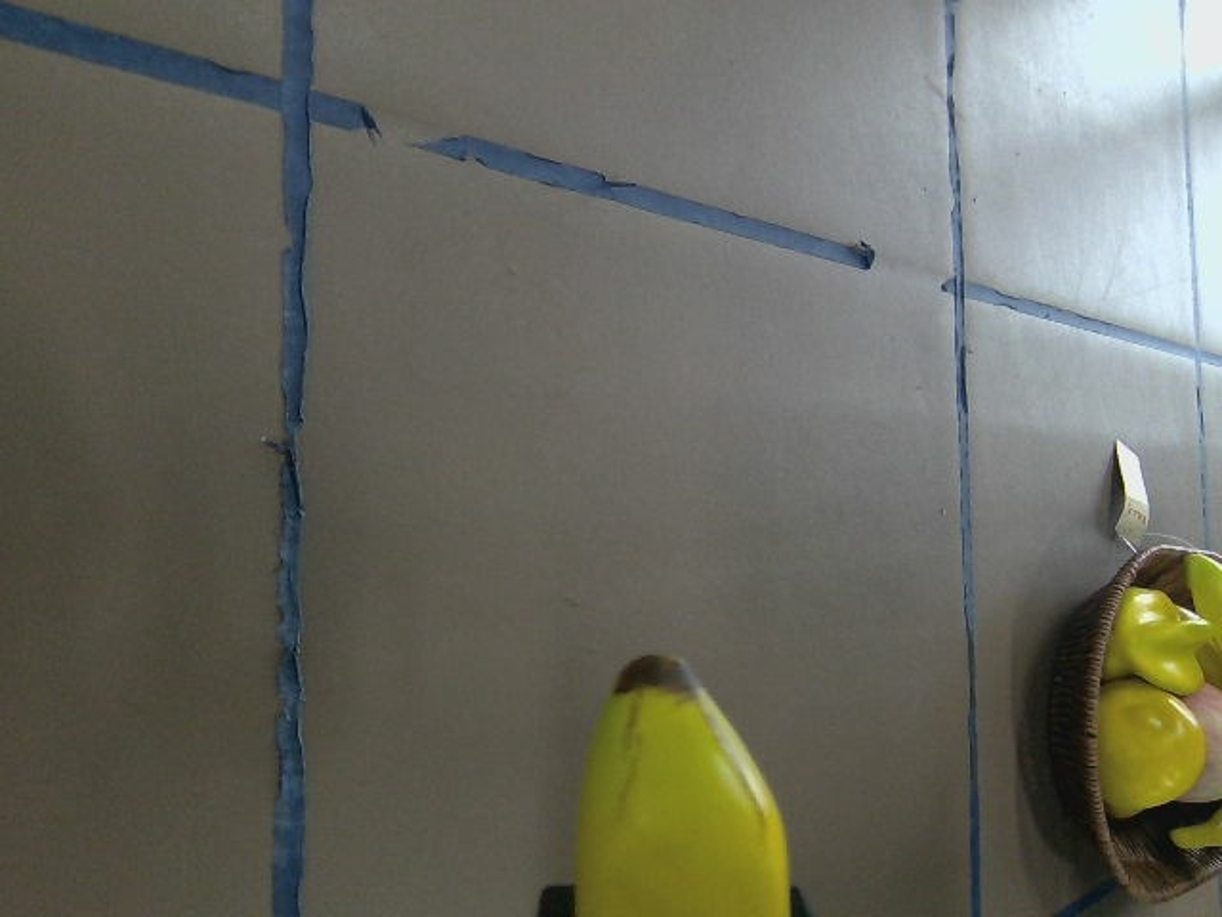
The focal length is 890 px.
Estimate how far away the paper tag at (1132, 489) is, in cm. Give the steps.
Actual size ≈ 7.1 cm
Endpoints: (1132, 449), (1132, 543)
Size in pixels = 543 - 449 = 94 px
Depth = focal length × actual size / size in pixels = 890 × 7.1 / 94 = 67.2 cm
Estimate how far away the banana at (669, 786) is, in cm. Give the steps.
Actual size ≈ 2.8 cm
Endpoints: (583, 786), (766, 786)
Size in pixels = 766 - 583 = 183 px
Depth = focal length × actual size / size in pixels = 890 × 2.8 / 183 = 13.6 cm
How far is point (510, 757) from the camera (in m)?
0.32
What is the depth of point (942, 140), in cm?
52.5
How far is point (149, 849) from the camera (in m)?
0.24
